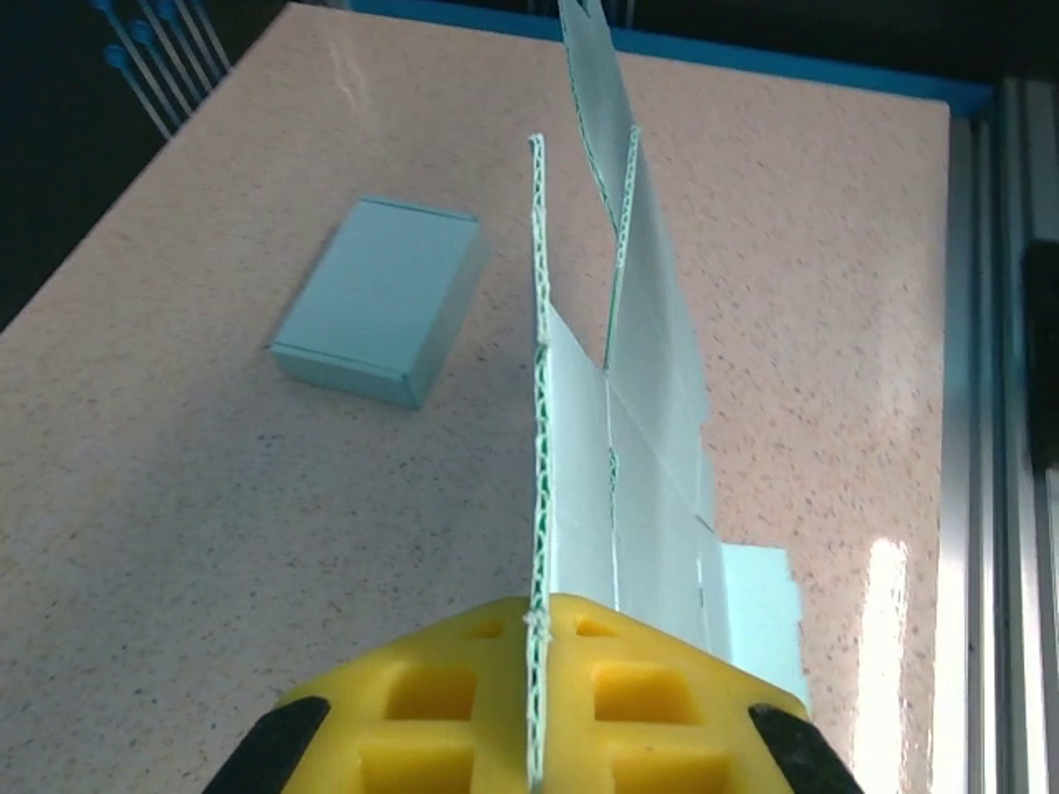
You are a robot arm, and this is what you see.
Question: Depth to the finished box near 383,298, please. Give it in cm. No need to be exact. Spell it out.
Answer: Forty-six centimetres

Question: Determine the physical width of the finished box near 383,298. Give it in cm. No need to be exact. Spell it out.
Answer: Eleven centimetres

